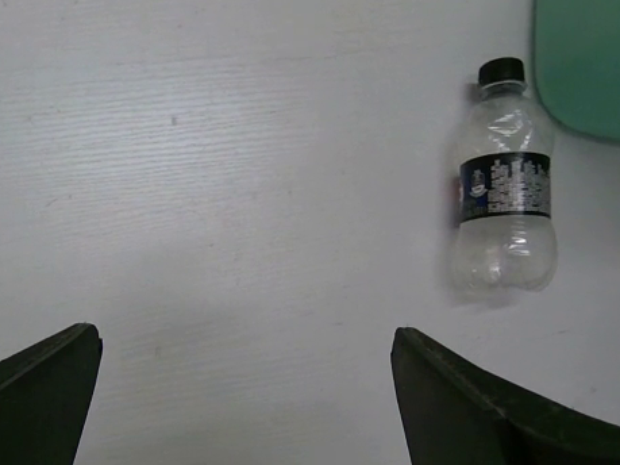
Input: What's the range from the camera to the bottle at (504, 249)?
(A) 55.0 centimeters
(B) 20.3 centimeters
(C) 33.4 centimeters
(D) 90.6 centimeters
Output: C
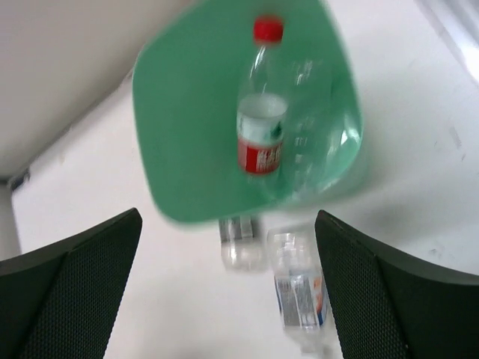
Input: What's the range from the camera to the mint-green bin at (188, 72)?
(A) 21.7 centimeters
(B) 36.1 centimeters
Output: B
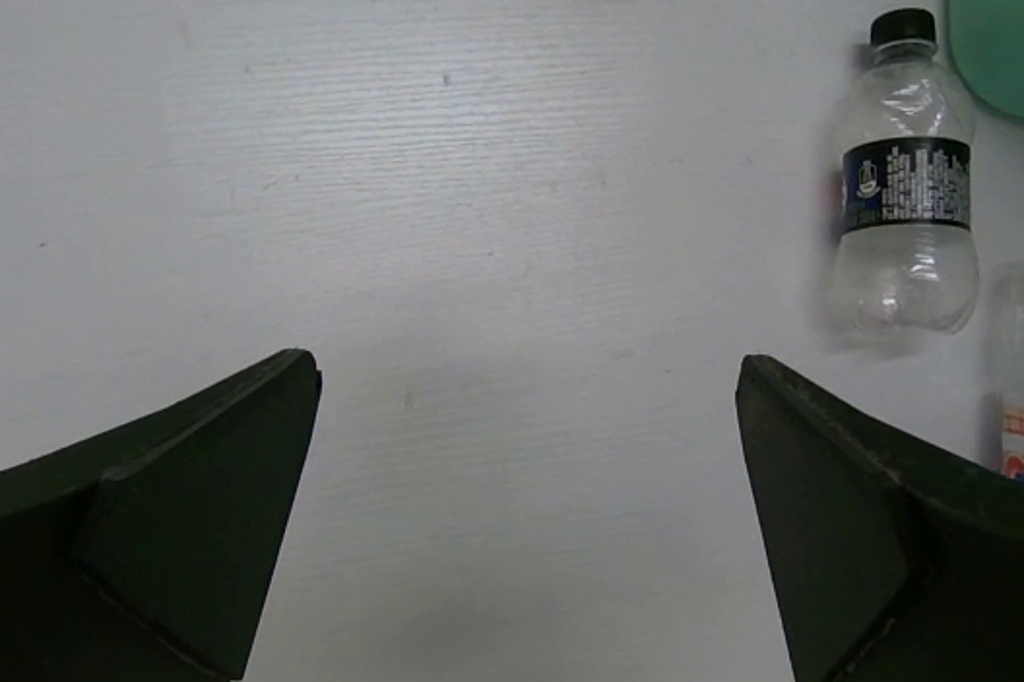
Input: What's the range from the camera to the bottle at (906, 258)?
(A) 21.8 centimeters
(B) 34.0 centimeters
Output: B
